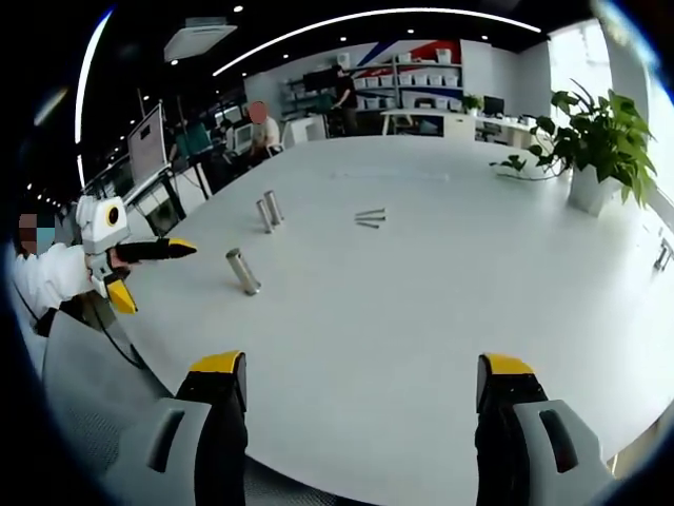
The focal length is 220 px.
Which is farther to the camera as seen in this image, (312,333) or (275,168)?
(275,168)

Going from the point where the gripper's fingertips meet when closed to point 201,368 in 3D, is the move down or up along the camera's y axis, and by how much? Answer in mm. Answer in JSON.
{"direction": "up", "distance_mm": 22}

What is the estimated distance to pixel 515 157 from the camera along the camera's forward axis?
0.435m

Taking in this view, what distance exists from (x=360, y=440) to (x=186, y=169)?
2.282m

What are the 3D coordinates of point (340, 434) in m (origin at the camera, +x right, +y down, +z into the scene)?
(-0.008, 0.141, 0.137)

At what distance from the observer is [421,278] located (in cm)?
25.6

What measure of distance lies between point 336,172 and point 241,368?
1.937 feet

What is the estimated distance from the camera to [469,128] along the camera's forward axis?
7.123ft

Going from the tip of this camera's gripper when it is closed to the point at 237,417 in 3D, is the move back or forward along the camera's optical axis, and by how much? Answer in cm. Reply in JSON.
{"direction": "back", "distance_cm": 7.5}

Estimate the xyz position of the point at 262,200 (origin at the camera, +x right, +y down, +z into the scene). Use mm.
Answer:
(-149, -97, 350)

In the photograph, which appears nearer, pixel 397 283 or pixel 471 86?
pixel 397 283

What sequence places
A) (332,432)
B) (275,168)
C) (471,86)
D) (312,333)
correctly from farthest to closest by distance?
1. (471,86)
2. (275,168)
3. (312,333)
4. (332,432)

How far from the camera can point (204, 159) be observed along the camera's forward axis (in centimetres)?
161.0

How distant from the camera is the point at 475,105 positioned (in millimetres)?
2232

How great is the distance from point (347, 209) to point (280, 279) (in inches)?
7.57

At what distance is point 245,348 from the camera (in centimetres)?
20.9

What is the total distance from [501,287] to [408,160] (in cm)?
50.4

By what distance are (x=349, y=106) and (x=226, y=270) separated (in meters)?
4.373

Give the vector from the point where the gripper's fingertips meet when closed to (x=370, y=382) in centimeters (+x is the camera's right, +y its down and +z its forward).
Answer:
(1.3, 4.6, 4.7)

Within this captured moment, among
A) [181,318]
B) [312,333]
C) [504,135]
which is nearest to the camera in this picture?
[312,333]

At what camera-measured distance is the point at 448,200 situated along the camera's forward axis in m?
0.394

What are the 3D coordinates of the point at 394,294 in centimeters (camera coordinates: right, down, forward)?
(4.9, 4.1, 24.4)

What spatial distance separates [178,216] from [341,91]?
3921 mm

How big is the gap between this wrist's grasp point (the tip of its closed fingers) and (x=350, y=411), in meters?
0.071

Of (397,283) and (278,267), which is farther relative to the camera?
(278,267)

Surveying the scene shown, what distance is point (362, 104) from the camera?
4.677m

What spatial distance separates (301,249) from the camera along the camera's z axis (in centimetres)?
33.3
